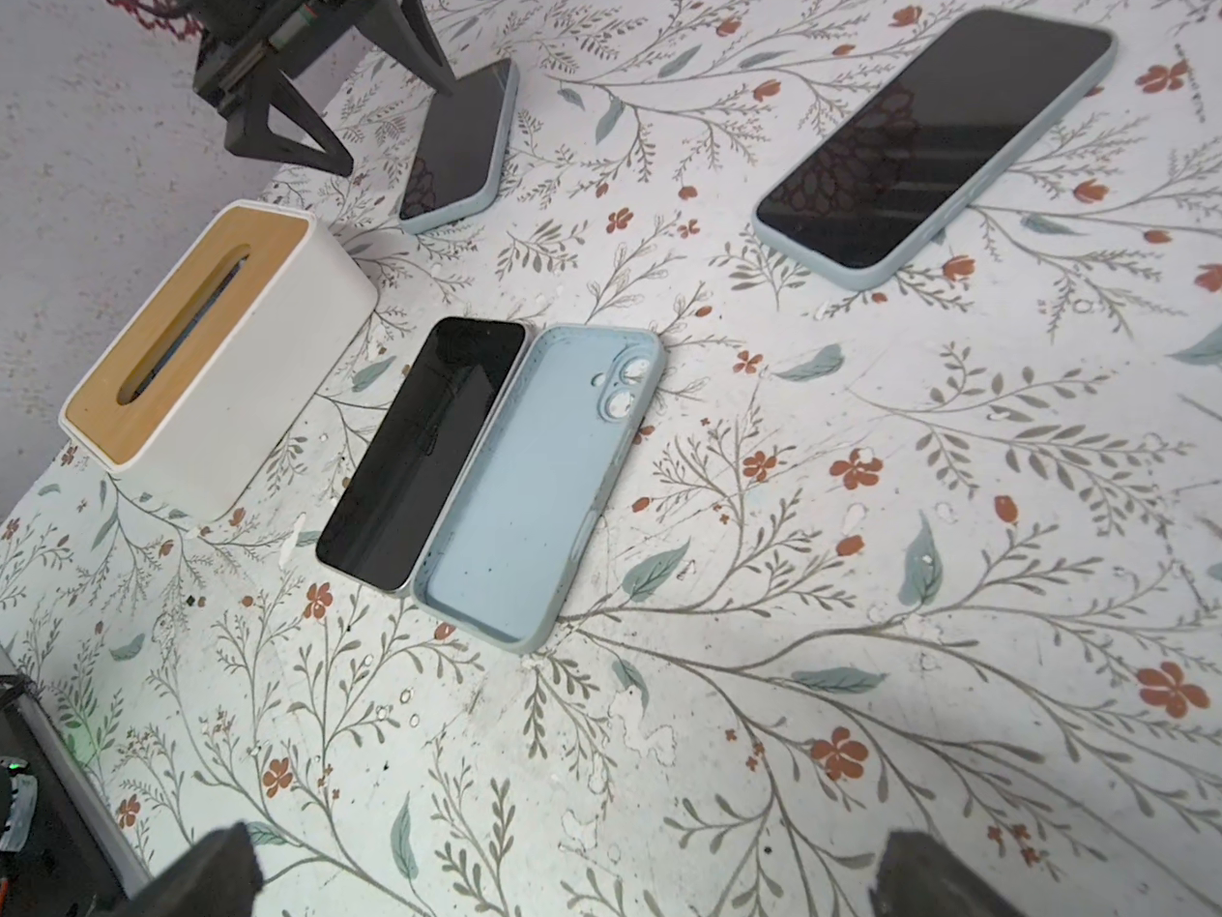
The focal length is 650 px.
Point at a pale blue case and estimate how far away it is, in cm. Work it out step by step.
Pixel: (504, 553)
Endpoints: (470, 630), (608, 328)
Span in the image = sqrt((608 - 470)**2 + (630 - 328)**2) = 332 px
Real span ~ 15.4 cm
Depth = focal length * real span / span in the image = 650 * 15.4 / 332 = 30.2 cm
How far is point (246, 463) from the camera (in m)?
0.393
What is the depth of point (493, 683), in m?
0.267
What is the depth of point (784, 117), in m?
0.350
